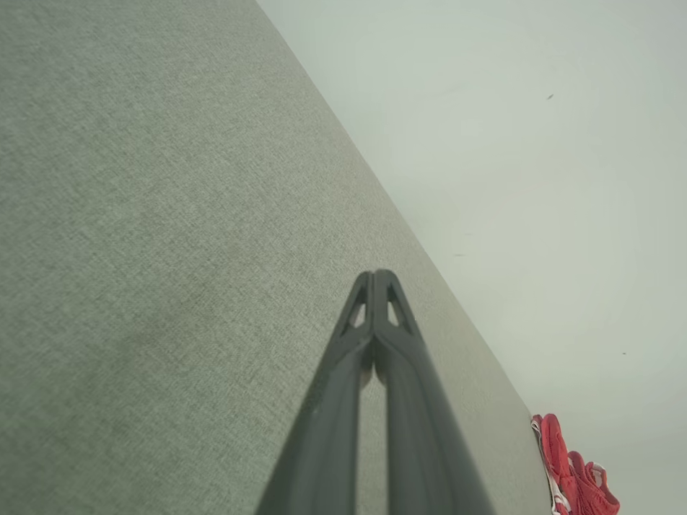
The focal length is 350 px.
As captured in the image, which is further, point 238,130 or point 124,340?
point 238,130

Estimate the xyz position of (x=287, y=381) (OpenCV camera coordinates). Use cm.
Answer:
(-3.1, 7.0, 19.6)

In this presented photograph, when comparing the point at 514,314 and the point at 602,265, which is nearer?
the point at 602,265

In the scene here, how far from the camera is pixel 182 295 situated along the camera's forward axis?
0.569ft

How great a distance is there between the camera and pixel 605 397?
0.781 meters

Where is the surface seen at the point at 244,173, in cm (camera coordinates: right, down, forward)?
(-6.8, -5.8, 24.8)

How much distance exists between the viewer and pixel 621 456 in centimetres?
87.2

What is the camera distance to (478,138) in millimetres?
565

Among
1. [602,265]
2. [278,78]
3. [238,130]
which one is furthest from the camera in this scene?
[602,265]

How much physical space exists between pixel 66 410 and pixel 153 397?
0.030 meters

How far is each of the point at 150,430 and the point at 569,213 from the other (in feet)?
2.226

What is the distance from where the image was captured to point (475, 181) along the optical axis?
1.966 ft

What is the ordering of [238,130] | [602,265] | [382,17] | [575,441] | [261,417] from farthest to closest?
[575,441] → [602,265] → [382,17] → [238,130] → [261,417]

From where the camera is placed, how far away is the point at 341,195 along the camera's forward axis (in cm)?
35.1

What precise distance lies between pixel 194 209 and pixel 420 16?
48.4cm

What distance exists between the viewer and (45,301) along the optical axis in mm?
132

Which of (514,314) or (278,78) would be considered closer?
(278,78)

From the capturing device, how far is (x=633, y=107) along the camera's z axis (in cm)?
49.9

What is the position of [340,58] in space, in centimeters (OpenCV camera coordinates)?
(-0.4, -31.0, 54.9)

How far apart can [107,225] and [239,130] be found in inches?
5.44

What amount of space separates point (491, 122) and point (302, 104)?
32.5 centimetres

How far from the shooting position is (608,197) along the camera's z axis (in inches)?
22.36

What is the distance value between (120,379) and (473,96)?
1.897 feet
